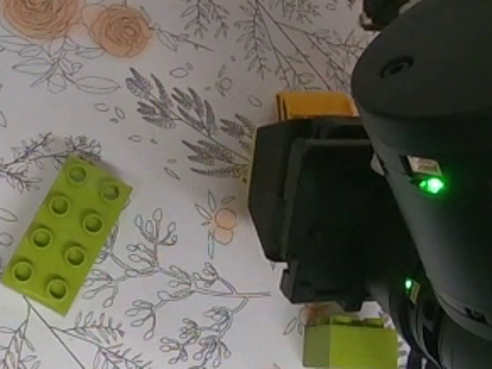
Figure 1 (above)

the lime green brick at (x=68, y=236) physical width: 32 mm
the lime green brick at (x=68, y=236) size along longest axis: 64 mm
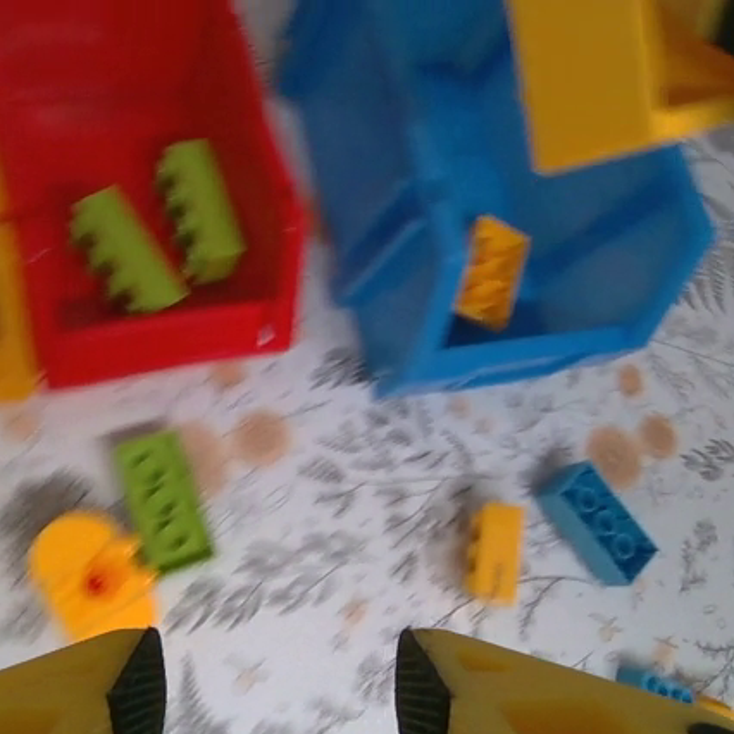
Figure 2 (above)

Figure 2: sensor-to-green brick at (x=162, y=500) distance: 312 mm
